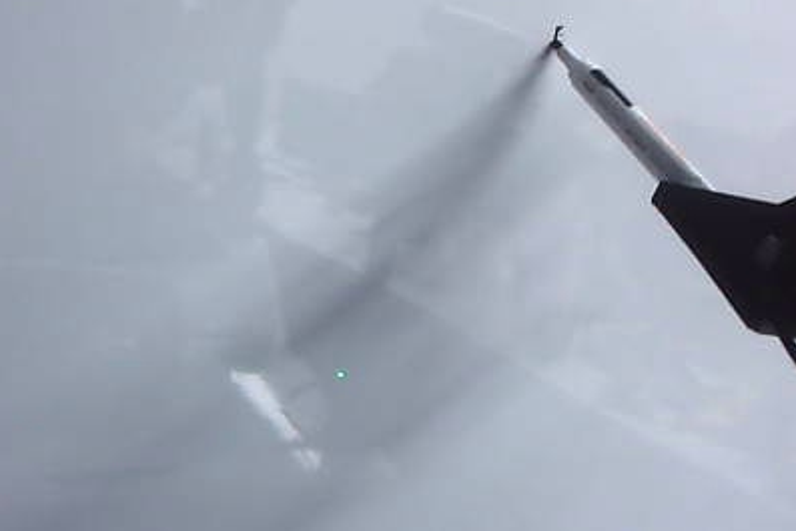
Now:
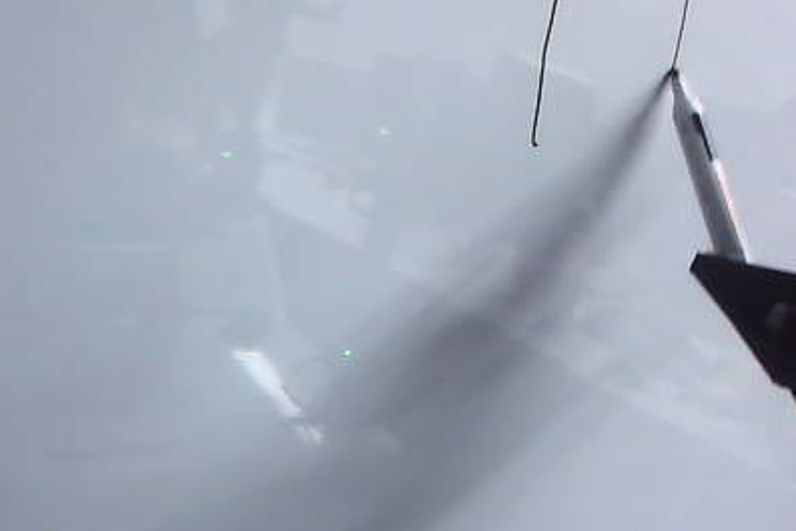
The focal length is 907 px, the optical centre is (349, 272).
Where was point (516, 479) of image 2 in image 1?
[511, 502]
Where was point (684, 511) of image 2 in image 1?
out of view
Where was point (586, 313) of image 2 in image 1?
[580, 336]
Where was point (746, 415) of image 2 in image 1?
[741, 440]
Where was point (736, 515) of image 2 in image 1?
out of view
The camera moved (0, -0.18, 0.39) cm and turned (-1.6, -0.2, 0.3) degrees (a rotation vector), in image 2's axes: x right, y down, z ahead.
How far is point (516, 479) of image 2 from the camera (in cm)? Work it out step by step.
In image 1: (511, 502)
Lens distortion: small
Corrected for the turn = (511, 502) rotated by (1.6, 0.2, -0.3) degrees = (514, 475)
Disparity in y = 475 - 479 = -4 px, too small to triangulate
Depth: about 42.8 cm
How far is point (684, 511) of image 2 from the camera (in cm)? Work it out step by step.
In image 1: out of view, so can't triangulate
Depth: about 52.4 cm
